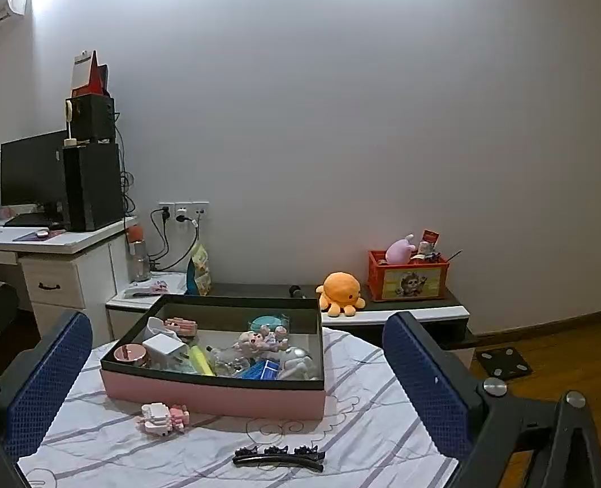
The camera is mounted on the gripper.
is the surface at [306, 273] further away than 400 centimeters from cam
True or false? False
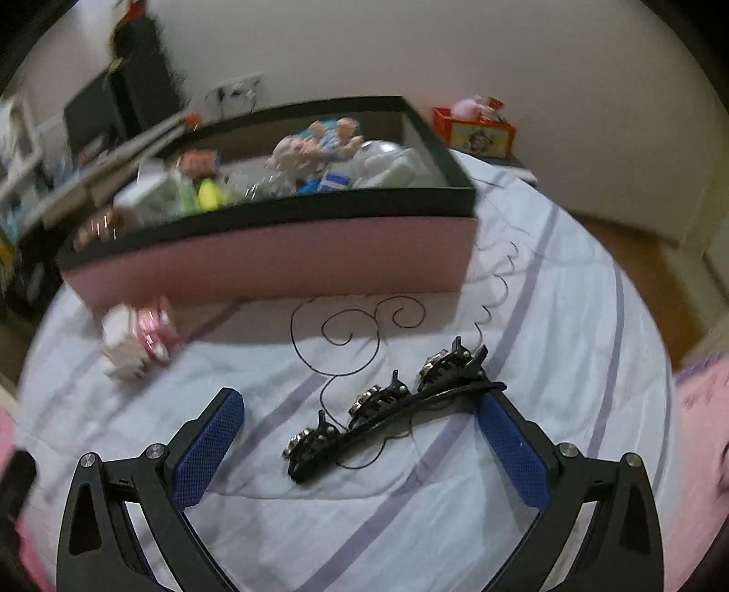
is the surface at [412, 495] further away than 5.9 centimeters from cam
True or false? True
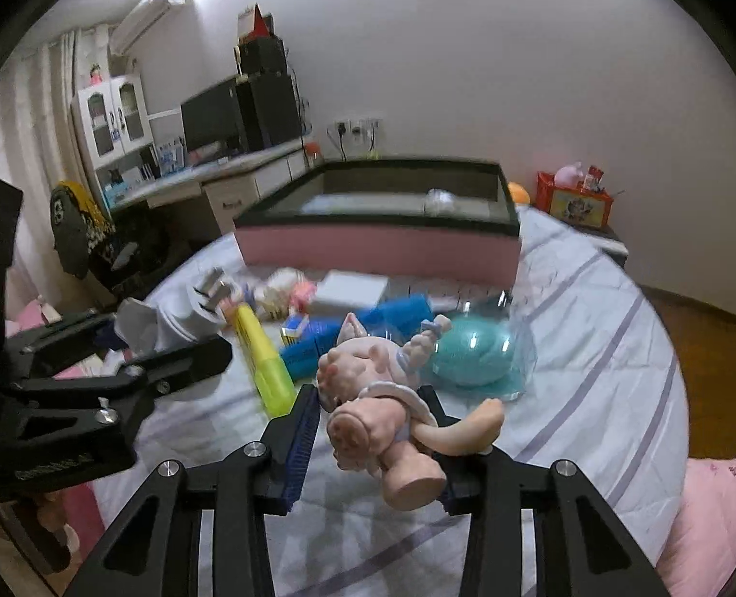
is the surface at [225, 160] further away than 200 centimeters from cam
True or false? False
